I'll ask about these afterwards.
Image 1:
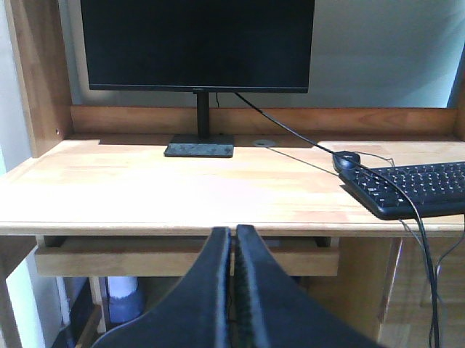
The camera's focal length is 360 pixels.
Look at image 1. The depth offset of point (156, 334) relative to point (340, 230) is -54.8 cm.
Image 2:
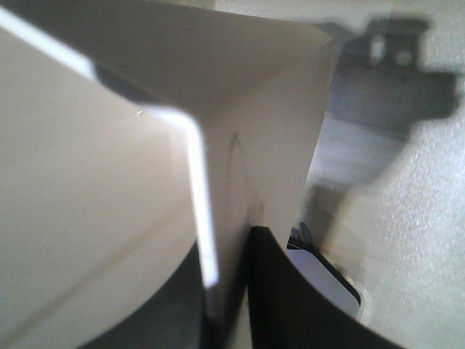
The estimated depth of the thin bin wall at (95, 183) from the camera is 32.9 cm.
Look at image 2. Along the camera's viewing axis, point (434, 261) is 66.9 cm out.
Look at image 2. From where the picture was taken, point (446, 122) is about 62.9 cm away.
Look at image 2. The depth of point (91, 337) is 22.4 cm.
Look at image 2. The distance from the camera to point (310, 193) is 78.2 cm.
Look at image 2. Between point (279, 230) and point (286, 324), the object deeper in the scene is point (279, 230).
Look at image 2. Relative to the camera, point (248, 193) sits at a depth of 12.4 cm.
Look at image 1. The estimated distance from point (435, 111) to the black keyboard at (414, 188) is 57.9 cm.
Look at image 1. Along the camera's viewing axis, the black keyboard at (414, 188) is 68.5 cm out.
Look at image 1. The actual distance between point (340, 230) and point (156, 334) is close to 58.8 cm.
